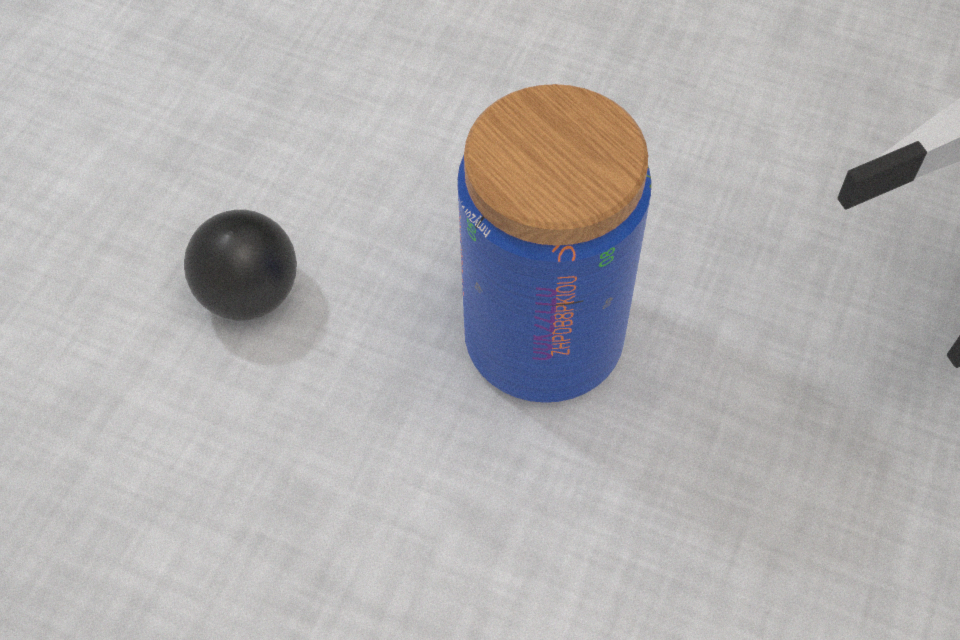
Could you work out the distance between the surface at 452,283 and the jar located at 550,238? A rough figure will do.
around 7 inches
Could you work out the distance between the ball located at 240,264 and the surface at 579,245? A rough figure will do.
around 7 inches
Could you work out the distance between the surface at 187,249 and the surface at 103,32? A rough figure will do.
around 8 inches
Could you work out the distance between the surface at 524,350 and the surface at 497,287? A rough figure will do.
around 2 inches
